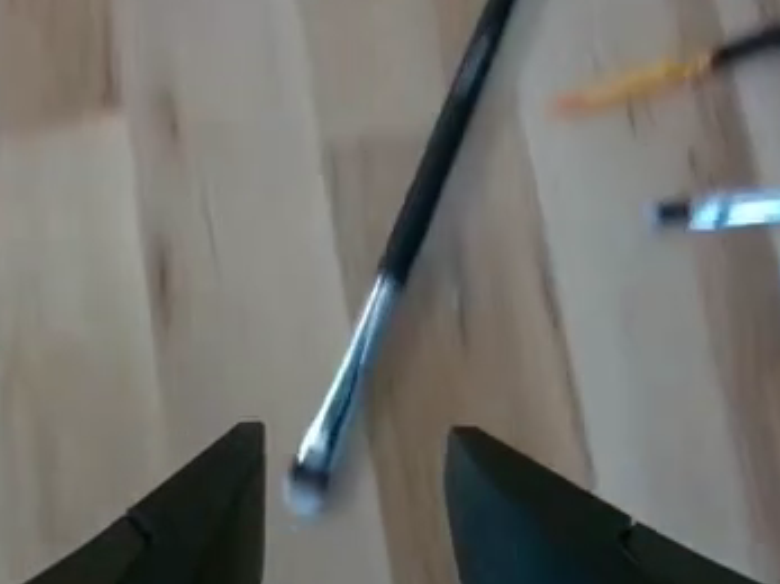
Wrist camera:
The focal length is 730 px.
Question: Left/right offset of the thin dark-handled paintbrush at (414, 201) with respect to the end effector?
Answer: Right 14 mm.

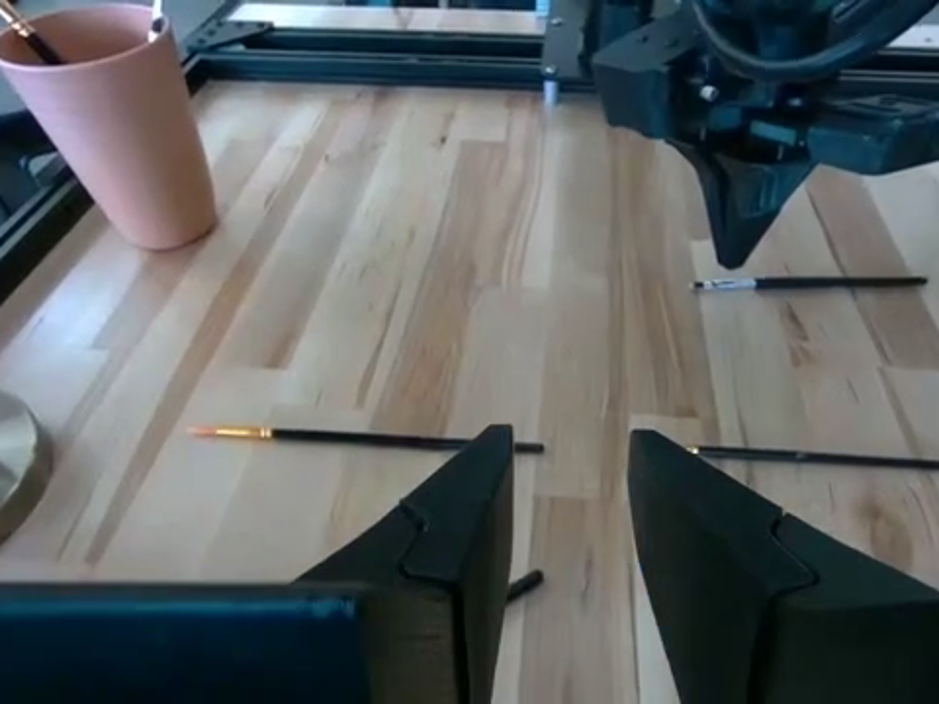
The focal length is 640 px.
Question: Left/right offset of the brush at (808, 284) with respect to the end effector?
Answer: Right 163 mm.

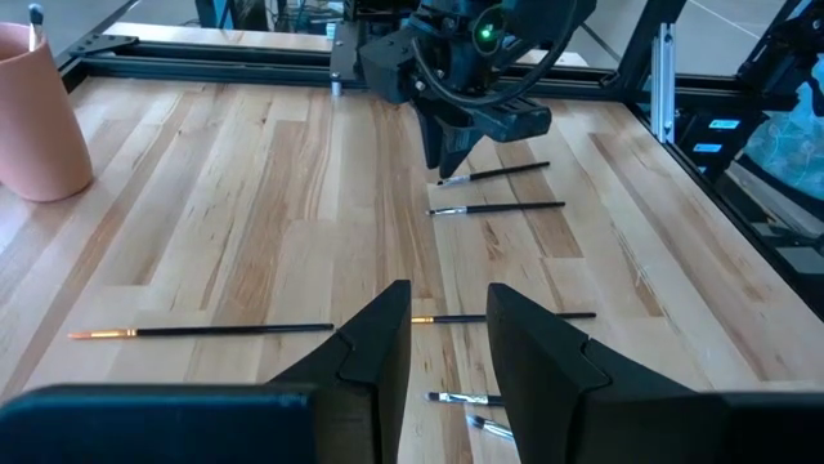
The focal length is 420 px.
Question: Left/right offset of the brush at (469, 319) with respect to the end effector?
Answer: Right 30 mm.

